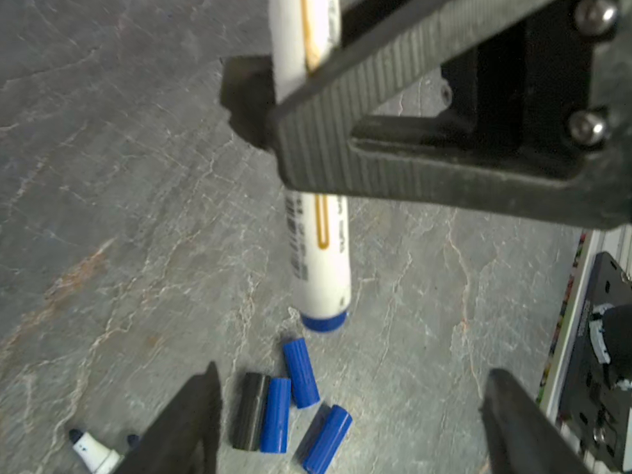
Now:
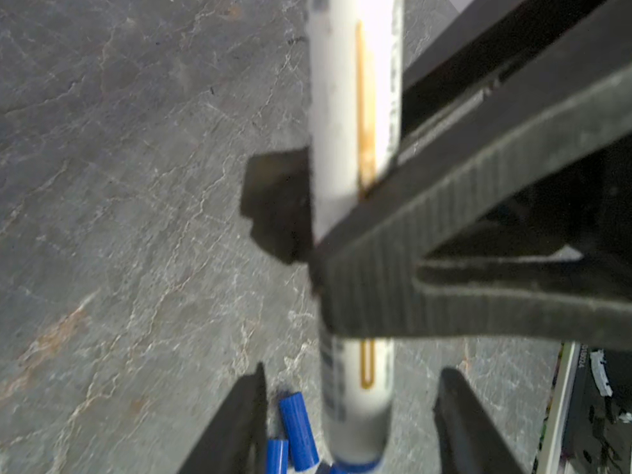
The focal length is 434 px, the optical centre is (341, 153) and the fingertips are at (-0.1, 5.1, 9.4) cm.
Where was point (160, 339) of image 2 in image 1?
[173, 284]
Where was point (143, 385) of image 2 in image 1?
[157, 323]
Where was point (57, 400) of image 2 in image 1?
[79, 331]
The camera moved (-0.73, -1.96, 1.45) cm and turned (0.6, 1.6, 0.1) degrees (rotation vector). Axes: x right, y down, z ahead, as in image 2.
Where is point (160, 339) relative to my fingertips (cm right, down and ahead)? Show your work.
Match in image 1: (173, 284)
Lens distortion: small
With the camera's turn undone = (173, 284) rotated by (-0.6, -1.6, -0.1) degrees = (159, 291)
Disparity in y = 291 − 339 = -48 px
Pixels from centre = 291 − 153 = 138 px
Depth = (focal length × move down − pixels from centre × move ahead) ÷ disparity = (434 × (-1.96) − 138 × 1.45) ÷ (-48) = (-850.64 − 200.1) ÷ (-48) = -1050.74 ÷ (-48) = 21.9 cm
Right of the camera ≈ -9.2 cm
Down from the camera ≈ 8.8 cm
Offset = (right, down, depth) − fingertips = (-9.2, 8.8, 21.9) − (-0.1, 5.1, 9.4) = (-9.1, 3.7, 12.5) cm
Would closing now pinch that exact spot? no
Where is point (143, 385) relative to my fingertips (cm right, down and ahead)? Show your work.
Match in image 1: (157, 323)
Lens distortion: small
With the camera's turn undone = (157, 323) rotated by (-0.6, -1.6, -0.1) degrees = (142, 331)
Disparity in y = 331 − 385 = -54 px
Pixels from centre = 331 − 153 = 178 px
Depth = (focal length × move down − pixels from centre × move ahead) ÷ disparity = (434 × (-1.96) − 178 × 1.45) ÷ (-54) = (-850.64 − 258.1) ÷ (-54) = -1108.74 ÷ (-54) = 20.5 cm
Right of the camera ≈ -9.5 cm
Down from the camera ≈ 10.3 cm
Offset = (right, down, depth) − fingertips = (-9.5, 10.3, 20.5) − (-0.1, 5.1, 9.4) = (-9.4, 5.2, 11.1) cm
Would closing now pinch that exact spot? no
